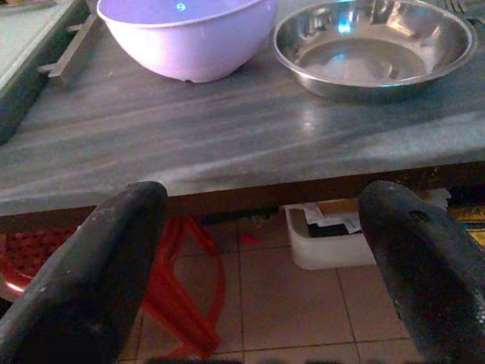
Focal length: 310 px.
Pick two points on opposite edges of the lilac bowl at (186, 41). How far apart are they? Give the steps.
Physical span ≈ 10.5 cm
Endpoints: (117, 41), (263, 41)
Apparent span = 263 - 117 = 146 px
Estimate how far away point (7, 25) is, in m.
0.34
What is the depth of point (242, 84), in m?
0.24
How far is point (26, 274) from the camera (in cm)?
43.9
